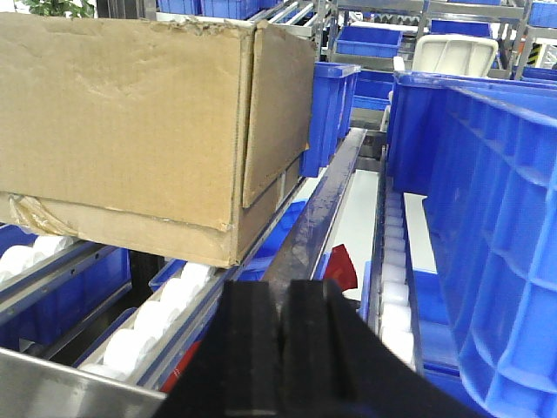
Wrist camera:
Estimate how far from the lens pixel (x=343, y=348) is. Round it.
0.08 m
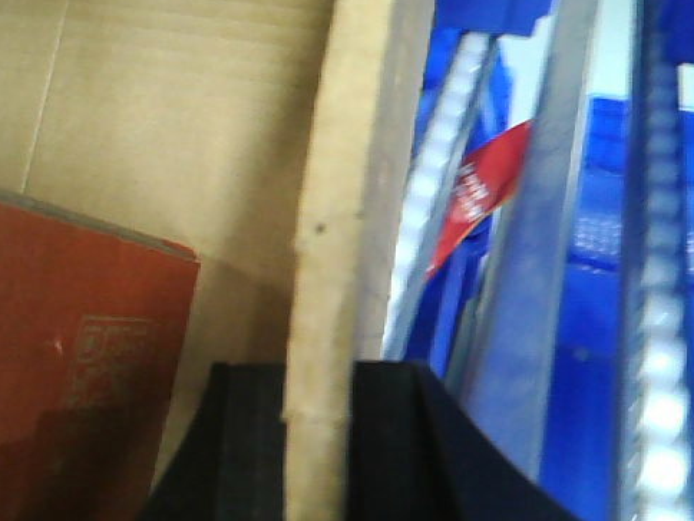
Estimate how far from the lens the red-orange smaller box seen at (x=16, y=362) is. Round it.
0.17 m
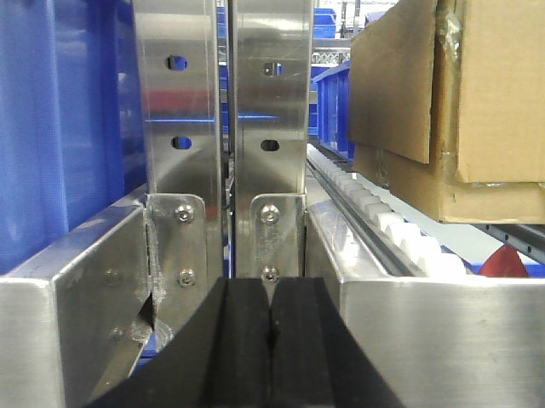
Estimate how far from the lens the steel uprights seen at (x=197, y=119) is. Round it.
0.25 m
